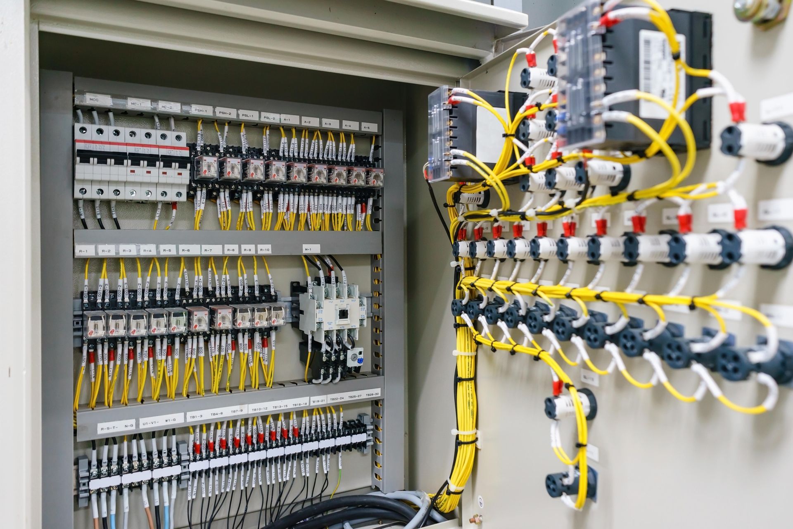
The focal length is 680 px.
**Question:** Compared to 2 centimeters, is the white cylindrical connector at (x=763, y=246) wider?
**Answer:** Yes

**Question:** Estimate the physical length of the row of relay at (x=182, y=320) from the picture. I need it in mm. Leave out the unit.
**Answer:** 257

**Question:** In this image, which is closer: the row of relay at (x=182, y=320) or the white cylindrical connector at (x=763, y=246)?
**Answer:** white cylindrical connector

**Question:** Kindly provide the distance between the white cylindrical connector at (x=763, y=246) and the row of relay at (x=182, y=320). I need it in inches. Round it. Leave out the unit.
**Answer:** 25

